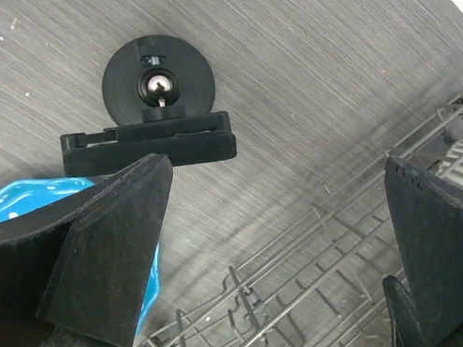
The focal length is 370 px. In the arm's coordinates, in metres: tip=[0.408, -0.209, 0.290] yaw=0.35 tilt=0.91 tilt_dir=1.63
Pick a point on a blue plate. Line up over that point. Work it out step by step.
Blue plate: pixel (22, 197)
Where the gripper would land: (193, 136)
Error right in the picture ≈ -0.160 m
Error up in the picture ≈ -0.054 m
Picture right, in the arm's axes = (cos(yaw), sin(yaw)) = (cos(0.35), sin(0.35)) = (0.939, 0.343)
Picture up, in the arm's axes = (-sin(yaw), cos(yaw)) = (-0.343, 0.939)
Move = error right × picture right + error up × picture up = -0.160 × (0.939, 0.343) + (-0.054) × (-0.343, 0.939) = (-0.132, -0.106) m
Target = tip + move = (0.408, -0.209) + (-0.132, -0.106) = (0.276, -0.315) m
Distance to move = √((-0.132)² + (-0.106)²) = 0.169 m
Already lined up (within 0.02 m)? 0.169 ≥ 0.02, so no
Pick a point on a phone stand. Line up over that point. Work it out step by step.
Phone stand: pixel (176, 78)
Where the gripper would land: (193, 136)
Error right in the picture ≈ -0.019 m
Error up in the picture ≈ 0.060 m
Picture right, in the arm's axes = (cos(yaw), sin(yaw)) = (cos(0.35), sin(0.35)) = (0.939, 0.343)
Picture up, in the arm's axes = (-sin(yaw), cos(yaw)) = (-0.343, 0.939)
Move = error right × picture right + error up × picture up = -0.019 × (0.939, 0.343) + 0.060 × (-0.343, 0.939) = (-0.038, 0.050) m
Target = tip + move = (0.408, -0.209) + (-0.038, 0.050) = (0.370, -0.159) m
Distance to move = √((-0.038)² + 0.050²) = 0.063 m
Already lined up (within 0.02 m)? 0.063 ≥ 0.02, so no
